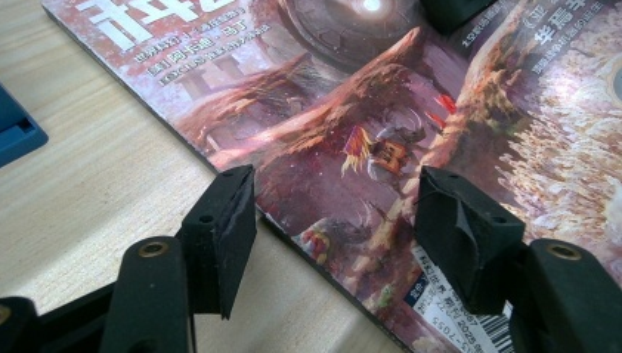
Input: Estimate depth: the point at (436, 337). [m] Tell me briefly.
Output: Looking through the camera, the point at (436, 337) is about 0.094m away.
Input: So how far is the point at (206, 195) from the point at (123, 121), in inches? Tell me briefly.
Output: Between the point at (206, 195) and the point at (123, 121), the distance is 2.8in.
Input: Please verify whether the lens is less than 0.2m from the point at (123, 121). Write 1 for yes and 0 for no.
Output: 1
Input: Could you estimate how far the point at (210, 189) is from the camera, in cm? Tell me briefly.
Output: The camera is separated from the point at (210, 189) by 8.0cm.
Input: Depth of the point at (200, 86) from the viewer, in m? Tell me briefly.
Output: The point at (200, 86) appears at a camera distance of 0.129m.
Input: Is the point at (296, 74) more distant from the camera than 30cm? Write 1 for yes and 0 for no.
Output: 0
